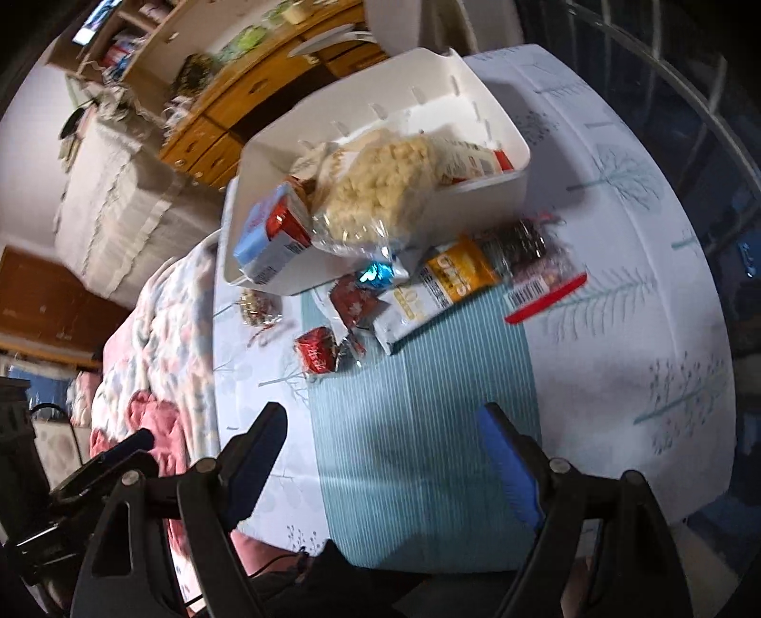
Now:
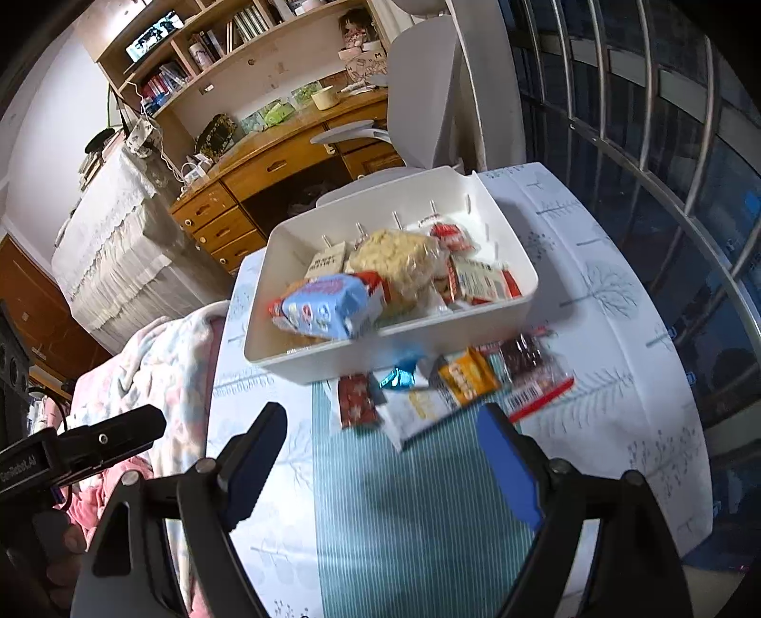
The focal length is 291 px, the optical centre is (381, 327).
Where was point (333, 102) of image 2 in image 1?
[307, 15]
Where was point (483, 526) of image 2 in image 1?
[483, 444]
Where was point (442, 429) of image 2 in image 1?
[434, 329]
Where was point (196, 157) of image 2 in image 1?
[175, 100]
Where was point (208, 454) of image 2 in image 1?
[216, 383]
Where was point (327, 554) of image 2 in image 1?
[328, 473]
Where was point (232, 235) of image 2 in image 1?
[228, 161]
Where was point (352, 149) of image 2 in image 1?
[336, 54]
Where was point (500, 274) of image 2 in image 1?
[490, 153]
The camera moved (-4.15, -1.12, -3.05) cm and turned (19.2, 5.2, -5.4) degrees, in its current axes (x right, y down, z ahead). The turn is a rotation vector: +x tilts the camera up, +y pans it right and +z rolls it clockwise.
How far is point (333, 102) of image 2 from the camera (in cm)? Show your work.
Match in image 1: (307, 15)
Lens distortion: too large to triangulate
Depth by eye ≈ 86.8 cm
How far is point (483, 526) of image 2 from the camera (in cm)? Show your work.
Match in image 1: (483, 444)
Lens distortion: too large to triangulate
Depth by eye ≈ 21.7 cm
